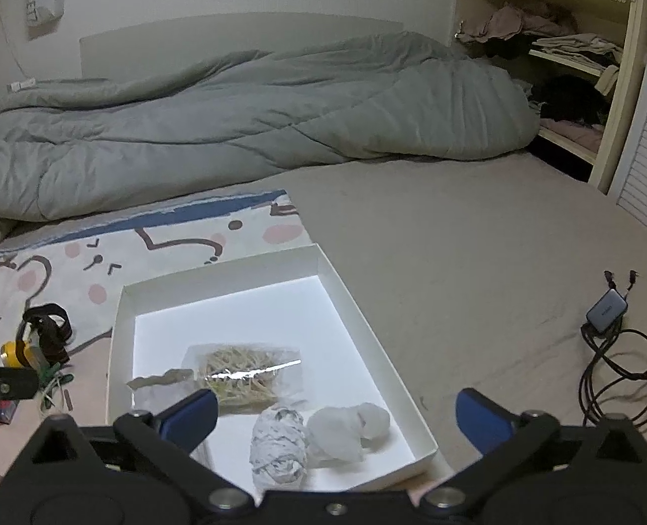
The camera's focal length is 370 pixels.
Input: I'd like the distance from the camera to the spot at (458, 139).
[1] 100.1 inches
[2] 36.8 inches
[3] 165.2 inches
[4] 60.7 inches
Output: 2
Input: which one closer to camera, the spot at (456, 9) or the spot at (631, 443)?
[1] the spot at (456, 9)
[2] the spot at (631, 443)
Output: 2
Input: Distance of the spot at (422, 32) from the lens?
[1] 13.3 inches
[2] 96.0 inches
[3] 49.7 inches
[4] 25.7 inches
Output: 3
